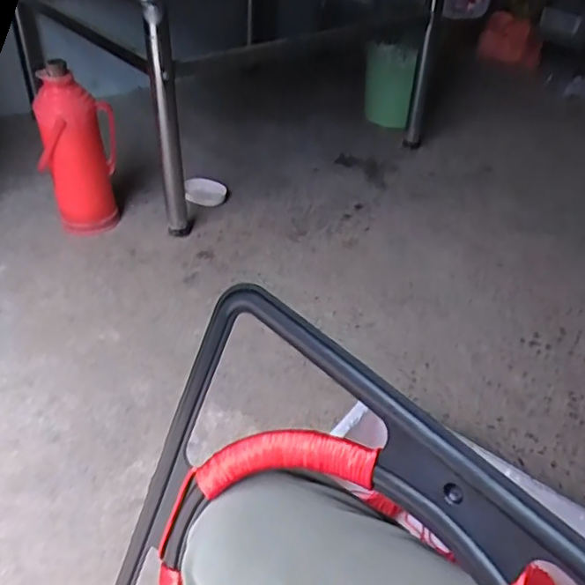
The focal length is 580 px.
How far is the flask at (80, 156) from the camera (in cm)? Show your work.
Edges: (64, 61), (78, 232)
True size ≈ 39.2 cm
Size in the image = sqrt((78 - 64)^2 + (232 - 61)^2) = 172 px
Distance = focal length * true size / size in the image = 580 * 39.2 / 172 = 132.2 cm
